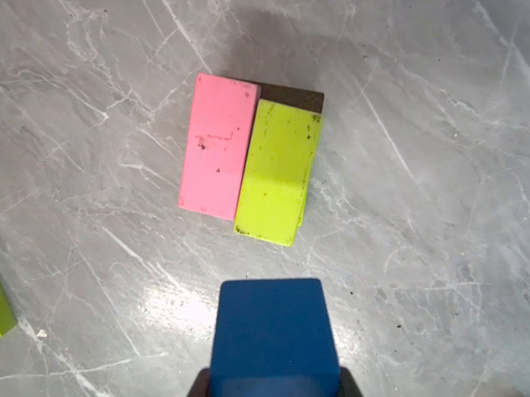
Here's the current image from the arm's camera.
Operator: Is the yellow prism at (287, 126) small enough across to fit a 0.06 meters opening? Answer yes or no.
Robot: Yes.
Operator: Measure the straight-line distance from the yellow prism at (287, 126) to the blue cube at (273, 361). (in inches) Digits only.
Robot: 3.8
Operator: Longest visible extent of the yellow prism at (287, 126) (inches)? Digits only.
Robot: 2.3
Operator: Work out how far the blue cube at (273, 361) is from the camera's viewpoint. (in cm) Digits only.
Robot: 8.1
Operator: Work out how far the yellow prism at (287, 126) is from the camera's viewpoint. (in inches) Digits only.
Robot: 6.1
